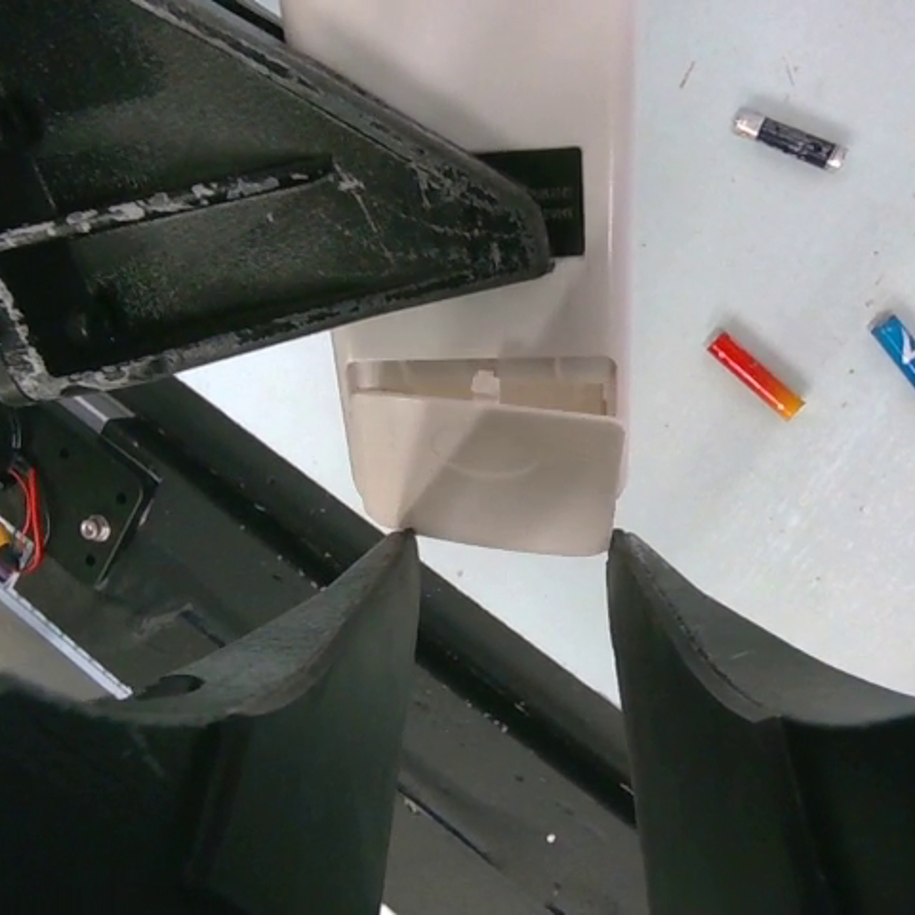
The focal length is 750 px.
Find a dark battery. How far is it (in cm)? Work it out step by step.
Pixel: (752, 124)
Edges: (735, 118), (841, 161)
Span in the image = sqrt((841 - 735)^2 + (161 - 118)^2) = 114 px
Actual span: about 4.4 cm
Distance = focal length * actual span / span in the image = 750 * 4.4 / 114 = 28.9 cm
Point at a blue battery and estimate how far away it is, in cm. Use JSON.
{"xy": [887, 328], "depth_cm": 28.1}
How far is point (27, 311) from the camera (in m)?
0.109
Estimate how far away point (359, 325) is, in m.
0.133
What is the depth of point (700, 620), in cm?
9.6
